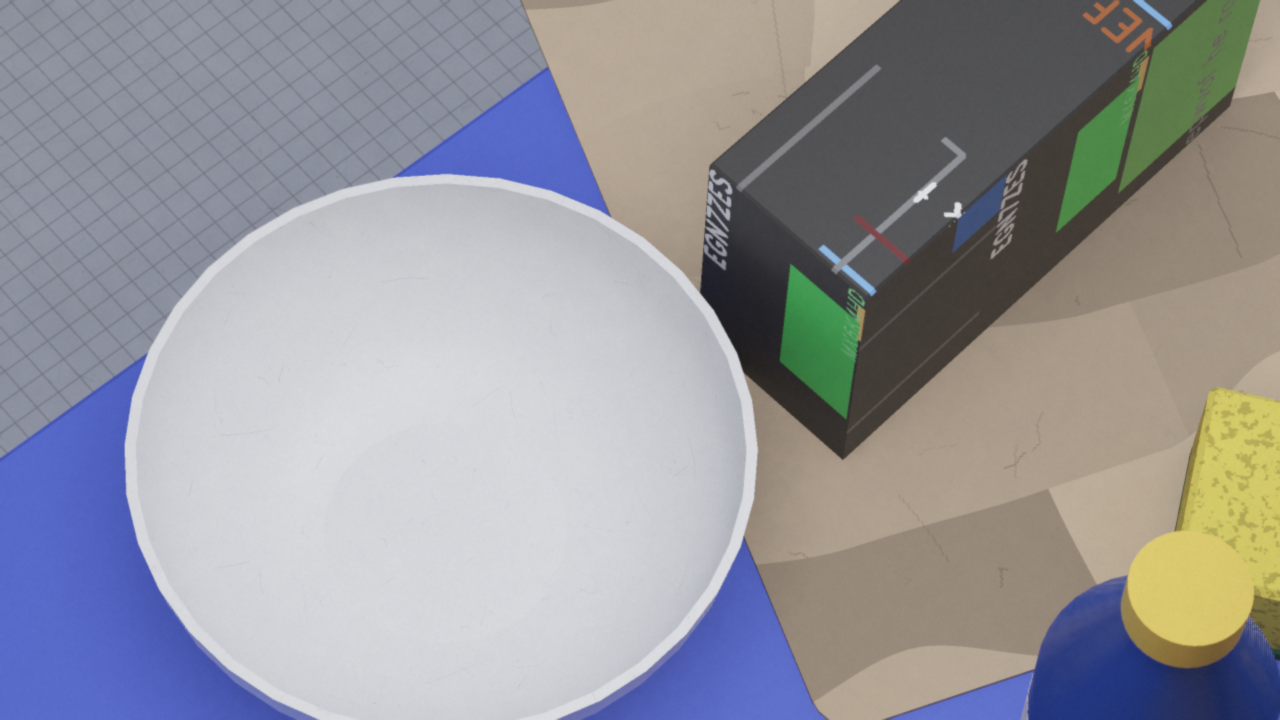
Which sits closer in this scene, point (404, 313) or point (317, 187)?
point (404, 313)

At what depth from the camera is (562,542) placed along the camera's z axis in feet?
3.923

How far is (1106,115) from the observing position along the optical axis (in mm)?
1179

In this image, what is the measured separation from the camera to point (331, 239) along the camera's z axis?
3.924 feet

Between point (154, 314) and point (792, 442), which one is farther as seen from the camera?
point (154, 314)

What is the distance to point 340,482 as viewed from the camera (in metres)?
1.203

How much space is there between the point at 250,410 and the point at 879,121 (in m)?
0.201

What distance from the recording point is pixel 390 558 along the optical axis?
3.911 feet

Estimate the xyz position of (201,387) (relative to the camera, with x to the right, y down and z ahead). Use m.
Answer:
(-0.125, 0.008, 1.185)

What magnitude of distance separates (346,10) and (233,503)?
2.993 feet

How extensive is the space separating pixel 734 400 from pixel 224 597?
15.3 cm

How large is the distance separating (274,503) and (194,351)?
2.02 inches

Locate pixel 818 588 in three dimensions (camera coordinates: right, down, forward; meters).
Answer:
(0.051, 0.065, 1.193)

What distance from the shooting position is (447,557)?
1.193m

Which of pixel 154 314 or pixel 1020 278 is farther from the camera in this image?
pixel 154 314

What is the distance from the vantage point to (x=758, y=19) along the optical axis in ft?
4.208

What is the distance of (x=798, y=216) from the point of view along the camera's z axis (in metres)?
1.137
